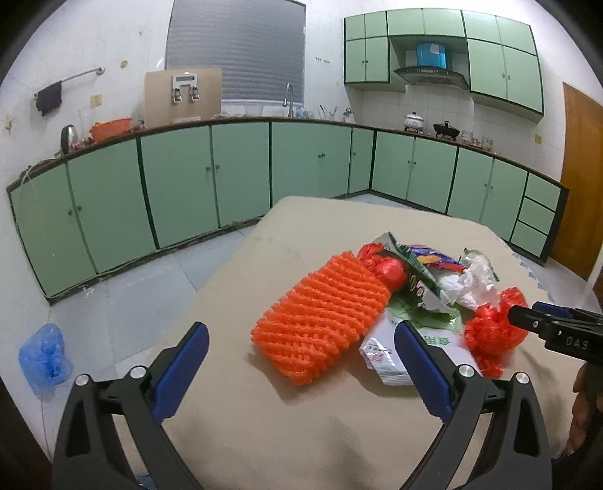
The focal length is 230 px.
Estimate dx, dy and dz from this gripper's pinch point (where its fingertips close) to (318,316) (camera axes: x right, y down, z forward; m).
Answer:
(0.013, 0.010, 0.039)

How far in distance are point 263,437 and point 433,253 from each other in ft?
1.043

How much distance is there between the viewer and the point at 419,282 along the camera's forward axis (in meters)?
0.214

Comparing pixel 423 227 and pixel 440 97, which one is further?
pixel 440 97

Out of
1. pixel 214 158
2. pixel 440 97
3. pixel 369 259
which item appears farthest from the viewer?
pixel 440 97

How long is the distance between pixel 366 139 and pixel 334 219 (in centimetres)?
213.7

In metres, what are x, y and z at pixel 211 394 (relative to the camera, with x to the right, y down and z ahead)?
(-0.071, 0.109, 0.149)

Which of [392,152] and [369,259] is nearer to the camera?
[369,259]

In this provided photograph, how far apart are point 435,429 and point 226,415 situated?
161 millimetres

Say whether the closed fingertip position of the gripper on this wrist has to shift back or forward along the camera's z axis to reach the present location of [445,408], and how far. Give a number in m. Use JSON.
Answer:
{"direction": "back", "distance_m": 0.078}

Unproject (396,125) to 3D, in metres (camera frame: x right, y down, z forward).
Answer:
(1.192, -1.646, 2.387)

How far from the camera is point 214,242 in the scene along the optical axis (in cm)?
144.0

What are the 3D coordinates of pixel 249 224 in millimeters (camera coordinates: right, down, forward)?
(-382, -235, 1649)

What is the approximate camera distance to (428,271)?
0.796 feet

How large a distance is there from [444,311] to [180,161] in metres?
1.388

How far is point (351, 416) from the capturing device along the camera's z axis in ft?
0.453

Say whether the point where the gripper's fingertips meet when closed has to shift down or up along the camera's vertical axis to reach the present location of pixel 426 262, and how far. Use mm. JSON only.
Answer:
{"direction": "up", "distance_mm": 27}

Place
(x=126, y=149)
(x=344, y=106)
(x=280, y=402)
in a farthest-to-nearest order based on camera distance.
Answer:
(x=344, y=106), (x=126, y=149), (x=280, y=402)

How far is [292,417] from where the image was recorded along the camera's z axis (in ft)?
0.454

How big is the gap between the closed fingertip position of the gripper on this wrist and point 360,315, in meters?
0.059

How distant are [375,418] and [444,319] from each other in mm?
137

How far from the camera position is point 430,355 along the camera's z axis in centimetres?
7.4

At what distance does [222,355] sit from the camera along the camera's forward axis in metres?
0.184

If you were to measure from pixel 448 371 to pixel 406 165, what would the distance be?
8.066ft

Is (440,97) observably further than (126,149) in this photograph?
Yes

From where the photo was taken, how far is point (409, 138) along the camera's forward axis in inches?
75.51

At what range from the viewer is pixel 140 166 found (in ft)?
3.169
